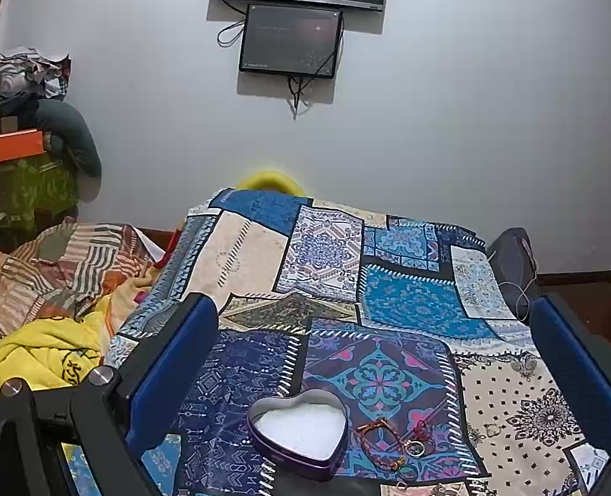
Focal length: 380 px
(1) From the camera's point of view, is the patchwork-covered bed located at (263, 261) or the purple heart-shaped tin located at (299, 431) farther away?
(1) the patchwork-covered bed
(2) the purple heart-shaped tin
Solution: 1
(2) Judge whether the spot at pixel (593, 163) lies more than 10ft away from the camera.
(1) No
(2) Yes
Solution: 1
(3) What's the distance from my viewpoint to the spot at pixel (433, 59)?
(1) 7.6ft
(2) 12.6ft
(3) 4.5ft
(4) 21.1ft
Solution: 3
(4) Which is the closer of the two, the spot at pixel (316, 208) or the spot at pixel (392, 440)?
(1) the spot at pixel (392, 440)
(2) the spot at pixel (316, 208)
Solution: 1
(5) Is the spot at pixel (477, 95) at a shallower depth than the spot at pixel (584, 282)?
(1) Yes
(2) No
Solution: 1
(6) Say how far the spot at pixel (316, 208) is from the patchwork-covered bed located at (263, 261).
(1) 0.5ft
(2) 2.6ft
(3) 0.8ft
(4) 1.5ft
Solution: 3
